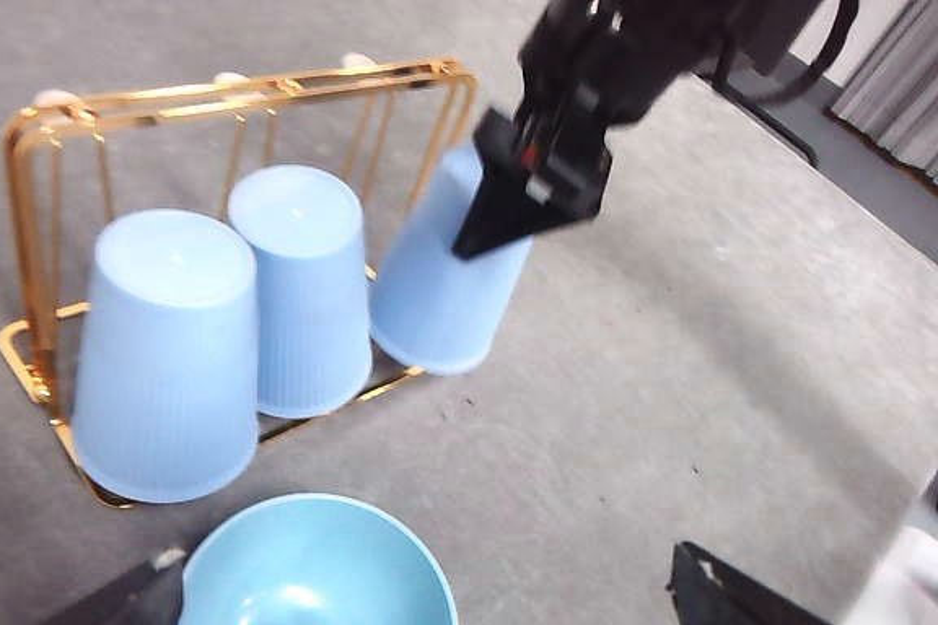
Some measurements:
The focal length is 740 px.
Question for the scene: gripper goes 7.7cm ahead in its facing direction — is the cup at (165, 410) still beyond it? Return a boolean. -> true
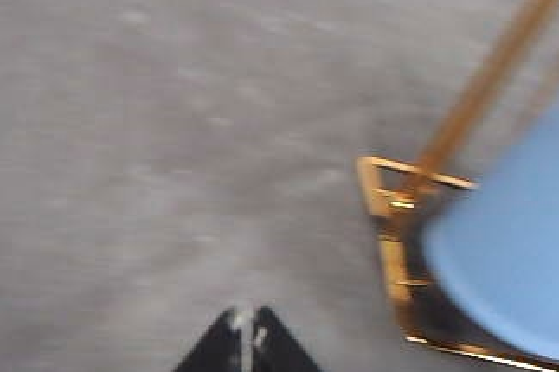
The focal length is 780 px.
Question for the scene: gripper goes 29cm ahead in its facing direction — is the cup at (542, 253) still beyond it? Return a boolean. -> false
